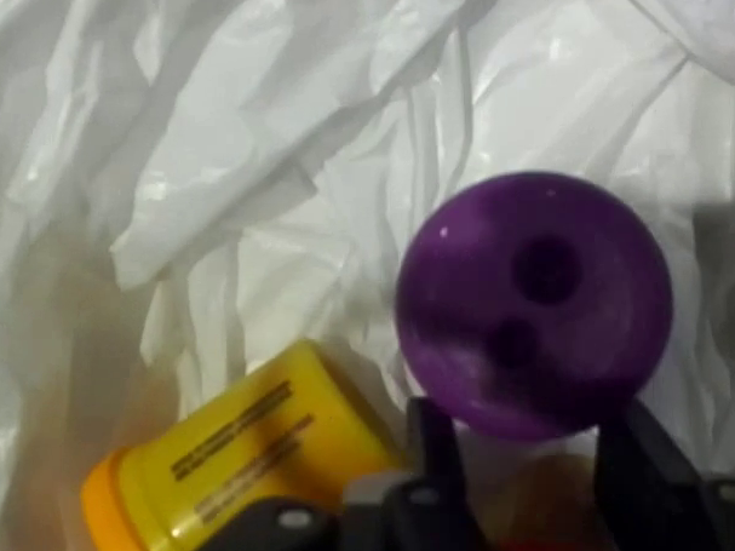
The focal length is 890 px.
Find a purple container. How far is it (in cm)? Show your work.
Location: (532, 297)
Edge pixels: (399, 334), (668, 277)
Size in the image = sqrt((668 - 399)^2 + (334 - 277)^2) = 275 px
True size ≈ 4.6 cm
Depth = focal length * true size / size in the image = 890 * 4.6 / 275 = 14.9 cm
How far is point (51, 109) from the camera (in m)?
0.163
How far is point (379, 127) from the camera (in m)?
0.193
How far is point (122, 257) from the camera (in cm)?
18.5
